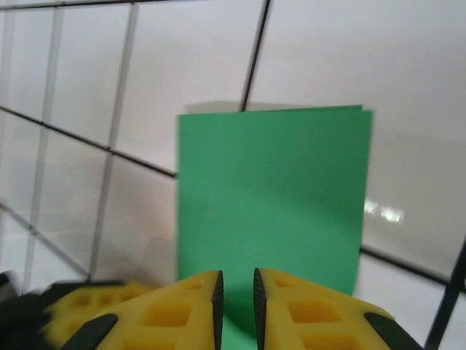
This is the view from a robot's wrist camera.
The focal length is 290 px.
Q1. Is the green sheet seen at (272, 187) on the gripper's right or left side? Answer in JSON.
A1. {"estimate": "right"}

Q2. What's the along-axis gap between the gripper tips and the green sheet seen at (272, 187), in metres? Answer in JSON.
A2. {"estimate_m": 0.049}

